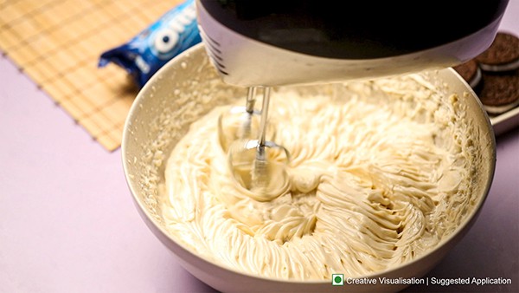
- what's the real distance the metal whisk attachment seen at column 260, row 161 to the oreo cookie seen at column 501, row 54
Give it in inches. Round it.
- 8 in
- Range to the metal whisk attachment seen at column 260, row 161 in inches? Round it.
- 26 in
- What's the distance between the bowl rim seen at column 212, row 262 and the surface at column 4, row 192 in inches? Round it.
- 8 in
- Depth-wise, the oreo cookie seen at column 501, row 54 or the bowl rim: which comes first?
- the bowl rim
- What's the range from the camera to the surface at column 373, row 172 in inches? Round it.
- 26 in
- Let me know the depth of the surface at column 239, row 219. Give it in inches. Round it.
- 26 in
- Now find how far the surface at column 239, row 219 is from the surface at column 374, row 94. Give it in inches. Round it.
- 6 in
